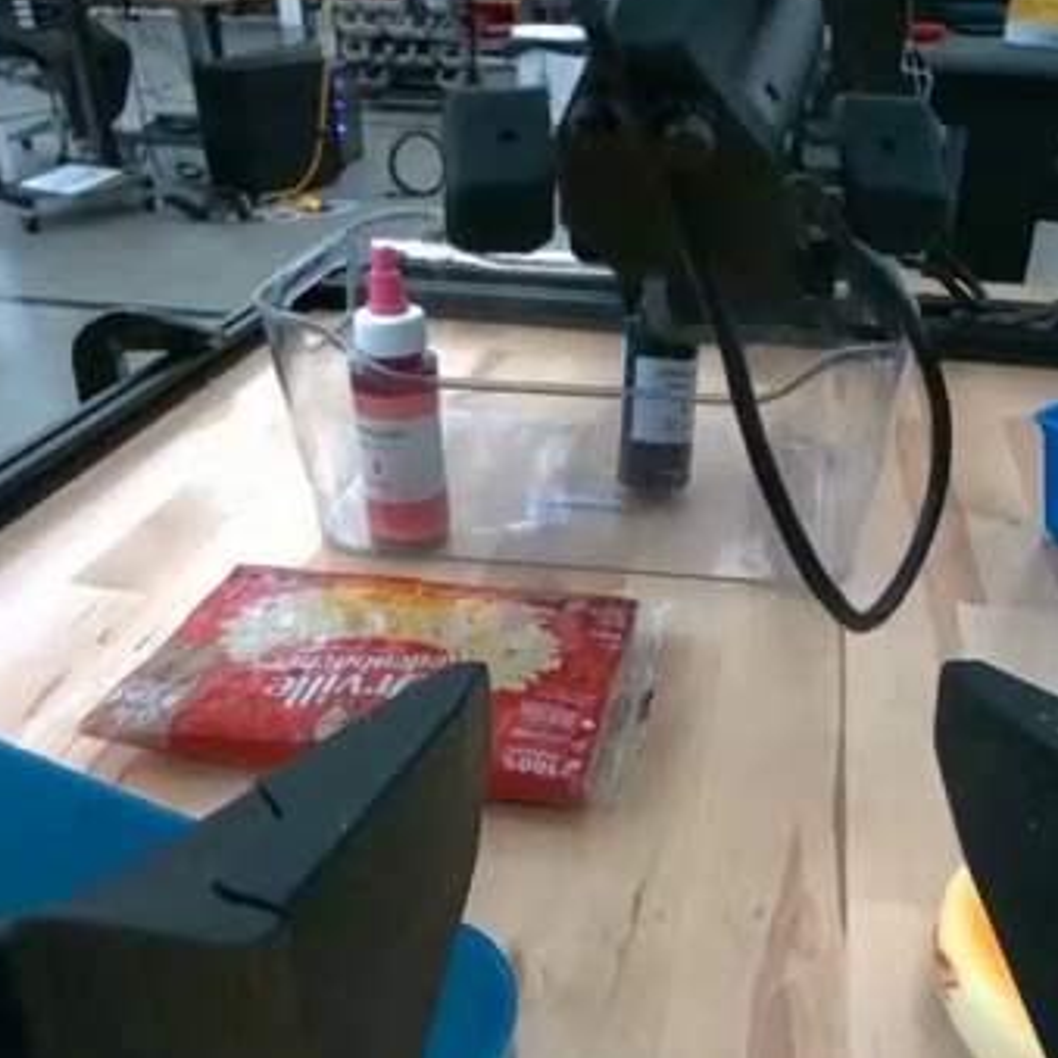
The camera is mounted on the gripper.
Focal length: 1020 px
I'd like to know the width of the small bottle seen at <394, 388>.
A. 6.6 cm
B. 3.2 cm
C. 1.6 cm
B. 3.2 cm
